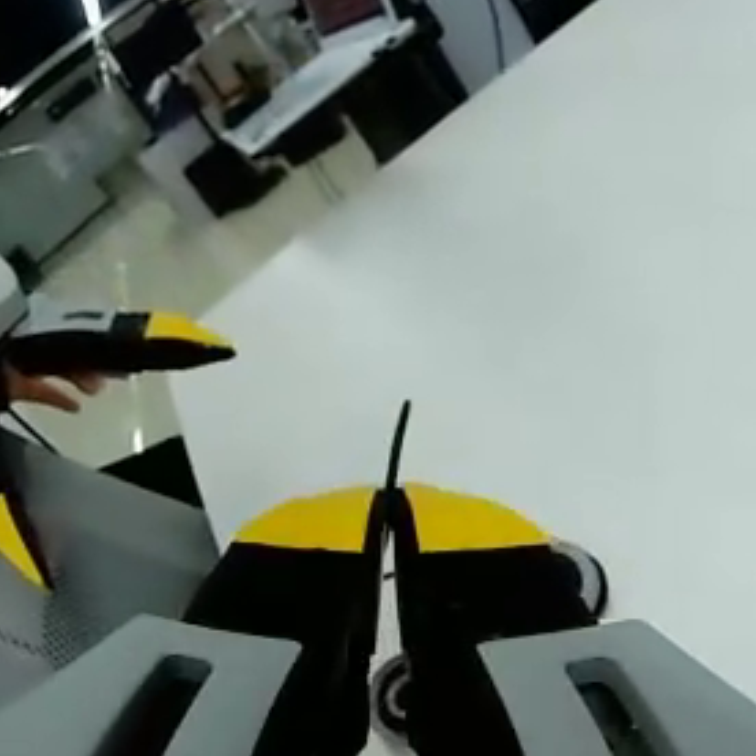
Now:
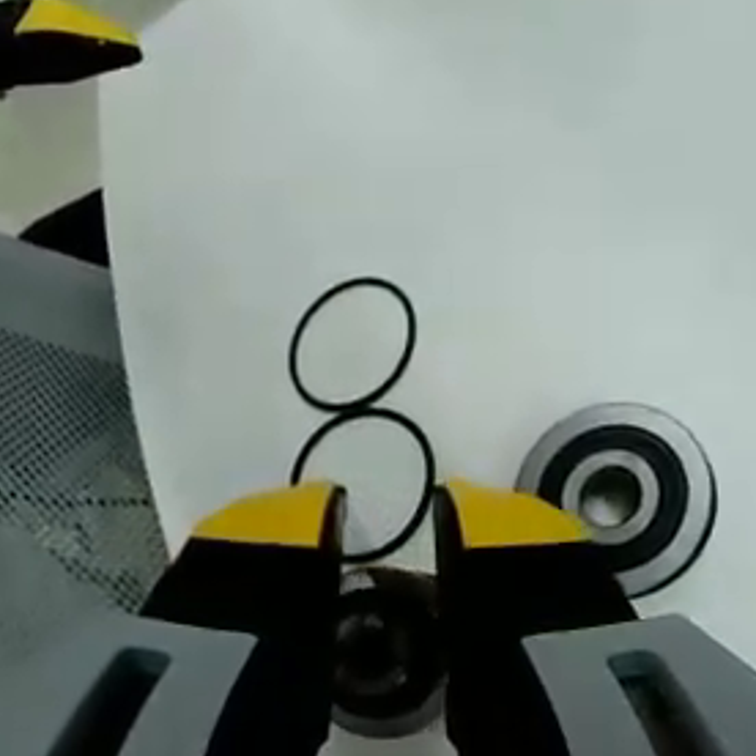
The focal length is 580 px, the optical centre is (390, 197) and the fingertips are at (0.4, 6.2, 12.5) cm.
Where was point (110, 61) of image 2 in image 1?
[211, 357]
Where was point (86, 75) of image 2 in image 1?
[193, 365]
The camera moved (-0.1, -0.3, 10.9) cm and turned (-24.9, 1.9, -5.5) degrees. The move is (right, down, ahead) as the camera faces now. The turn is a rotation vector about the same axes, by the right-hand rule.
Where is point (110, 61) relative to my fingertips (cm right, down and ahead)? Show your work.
Match in image 1: (211, 357)
Lens distortion: too large to triangulate
Depth ~ 17.6 cm
Right of the camera ~ -9.5 cm
Down from the camera ~ -4.6 cm
Offset = (right, down, depth) - fingertips = (-9.5, -4.6, 17.6) - (0.4, 6.2, 12.5) = (-9.9, -10.8, 5.1) cm
Between the fingers? no
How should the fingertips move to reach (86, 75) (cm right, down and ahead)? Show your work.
Match in image 1: (193, 365)
Lens distortion: too large to triangulate
Depth ~ 18.0 cm
Right of the camera ~ -10.7 cm
Down from the camera ~ -4.3 cm
Offset = (right, down, depth) - fingertips = (-10.7, -4.3, 18.0) - (0.4, 6.2, 12.5) = (-11.1, -10.5, 5.5) cm
Between the fingers? no
